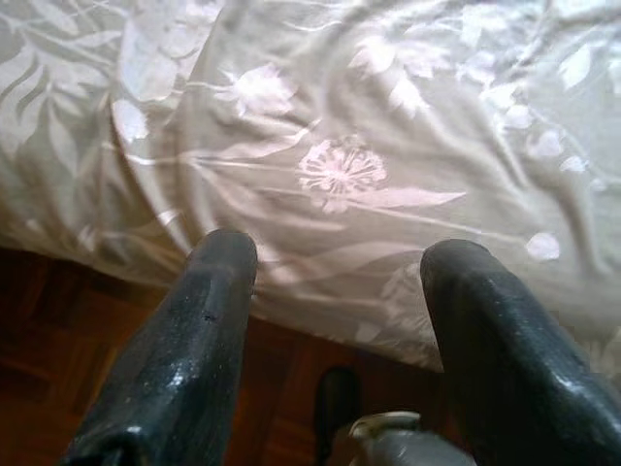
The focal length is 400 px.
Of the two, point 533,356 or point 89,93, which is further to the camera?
point 89,93

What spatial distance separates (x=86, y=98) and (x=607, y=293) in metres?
0.403

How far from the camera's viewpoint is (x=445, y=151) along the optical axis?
28.6cm

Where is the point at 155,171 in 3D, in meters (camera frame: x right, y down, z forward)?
(-0.110, -0.046, 0.281)

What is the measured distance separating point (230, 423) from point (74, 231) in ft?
0.932

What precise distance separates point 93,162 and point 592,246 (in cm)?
36.6

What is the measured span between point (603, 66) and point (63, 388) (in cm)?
96.0

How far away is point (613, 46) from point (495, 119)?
4.56 inches

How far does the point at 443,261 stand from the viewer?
0.302 feet

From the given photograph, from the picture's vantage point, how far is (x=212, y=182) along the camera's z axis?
0.926 feet

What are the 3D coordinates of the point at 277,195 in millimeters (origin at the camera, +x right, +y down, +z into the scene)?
(-23, -28, 284)

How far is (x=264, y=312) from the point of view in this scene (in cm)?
32.8

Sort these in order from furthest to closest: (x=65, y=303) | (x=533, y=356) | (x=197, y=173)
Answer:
(x=65, y=303), (x=197, y=173), (x=533, y=356)

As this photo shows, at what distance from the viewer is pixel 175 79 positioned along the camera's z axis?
290 mm

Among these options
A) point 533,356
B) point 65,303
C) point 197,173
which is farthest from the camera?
point 65,303

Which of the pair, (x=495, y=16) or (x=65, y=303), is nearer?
(x=495, y=16)

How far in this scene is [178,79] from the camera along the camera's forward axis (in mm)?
290

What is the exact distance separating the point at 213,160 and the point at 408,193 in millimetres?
142

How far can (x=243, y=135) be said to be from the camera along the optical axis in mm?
286

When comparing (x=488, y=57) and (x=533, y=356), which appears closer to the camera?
(x=533, y=356)

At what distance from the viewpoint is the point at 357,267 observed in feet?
0.937

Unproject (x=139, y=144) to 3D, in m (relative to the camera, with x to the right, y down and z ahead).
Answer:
(-0.122, -0.065, 0.281)

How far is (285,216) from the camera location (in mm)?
285
